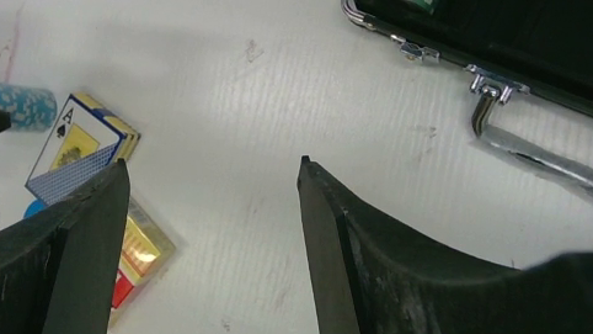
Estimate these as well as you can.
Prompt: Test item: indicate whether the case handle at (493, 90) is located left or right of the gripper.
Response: Right.

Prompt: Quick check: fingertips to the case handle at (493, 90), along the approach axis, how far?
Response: 3.6 in.

